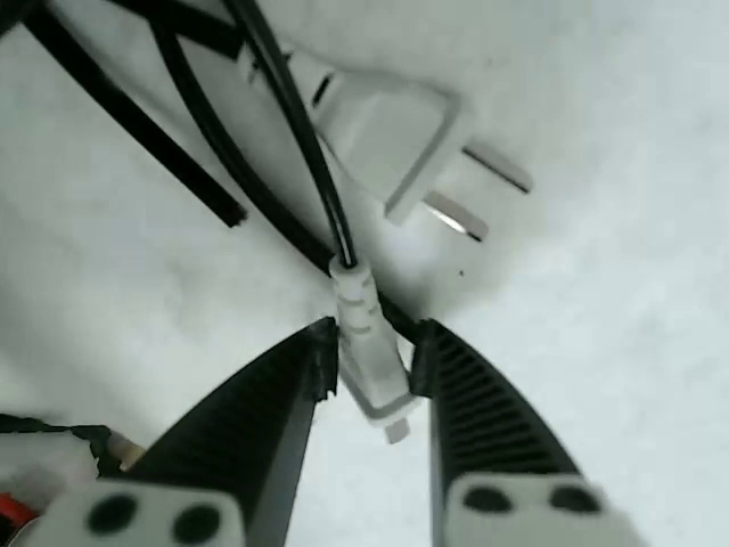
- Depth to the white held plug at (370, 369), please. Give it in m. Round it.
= 0.12
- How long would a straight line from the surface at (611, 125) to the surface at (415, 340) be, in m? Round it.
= 0.06
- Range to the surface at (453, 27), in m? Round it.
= 0.09
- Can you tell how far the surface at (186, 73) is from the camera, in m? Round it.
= 0.10
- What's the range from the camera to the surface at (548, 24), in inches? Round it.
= 3
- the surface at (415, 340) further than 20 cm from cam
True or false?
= False
